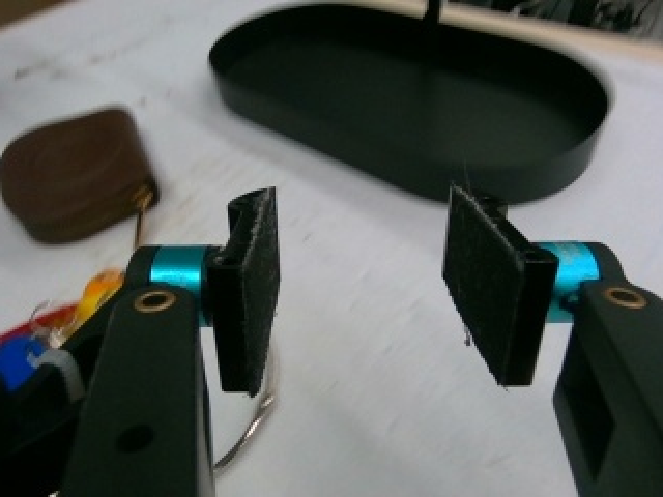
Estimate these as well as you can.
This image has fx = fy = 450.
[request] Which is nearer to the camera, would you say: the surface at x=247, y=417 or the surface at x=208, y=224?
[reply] surface at x=247, y=417
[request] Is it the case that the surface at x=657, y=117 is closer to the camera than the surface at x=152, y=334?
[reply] no
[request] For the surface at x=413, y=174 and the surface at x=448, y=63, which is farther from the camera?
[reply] surface at x=448, y=63
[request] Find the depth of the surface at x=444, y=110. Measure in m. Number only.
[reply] 0.313
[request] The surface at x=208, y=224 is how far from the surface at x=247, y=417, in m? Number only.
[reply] 0.121
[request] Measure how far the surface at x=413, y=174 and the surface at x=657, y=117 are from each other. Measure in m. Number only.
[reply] 0.174
